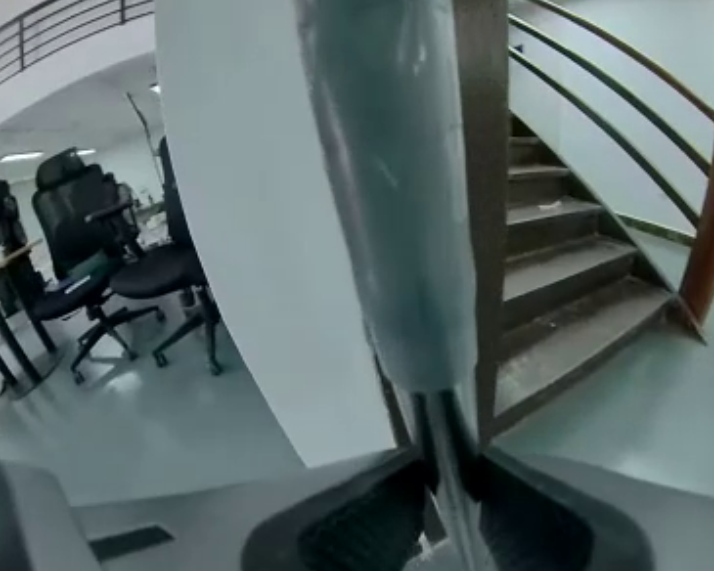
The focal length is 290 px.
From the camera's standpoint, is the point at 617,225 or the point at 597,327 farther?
the point at 617,225

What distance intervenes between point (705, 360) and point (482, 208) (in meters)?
1.236

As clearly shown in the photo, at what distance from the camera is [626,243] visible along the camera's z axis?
36.52 inches

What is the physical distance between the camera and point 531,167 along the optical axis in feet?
3.921

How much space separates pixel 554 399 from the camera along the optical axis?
2.261 ft

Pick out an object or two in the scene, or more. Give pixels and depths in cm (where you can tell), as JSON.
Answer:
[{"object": "dark staircase", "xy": [576, 253], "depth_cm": 93.0}, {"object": "grey plastic-sleeved broom shaft", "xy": [376, 90]}]

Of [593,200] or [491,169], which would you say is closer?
[491,169]

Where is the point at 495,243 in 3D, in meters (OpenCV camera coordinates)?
(0.120, -0.039, 0.237)

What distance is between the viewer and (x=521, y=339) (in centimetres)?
77.4

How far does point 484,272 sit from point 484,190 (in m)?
0.074

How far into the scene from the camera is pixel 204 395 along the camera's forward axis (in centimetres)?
110.4

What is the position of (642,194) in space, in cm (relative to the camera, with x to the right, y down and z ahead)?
(228.9, -83.5, 163.6)

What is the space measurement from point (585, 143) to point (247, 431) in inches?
128.75

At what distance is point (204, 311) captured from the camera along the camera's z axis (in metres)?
1.312

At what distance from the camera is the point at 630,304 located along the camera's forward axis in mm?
775

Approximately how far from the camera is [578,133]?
2123 millimetres

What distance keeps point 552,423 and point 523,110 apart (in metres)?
3.210
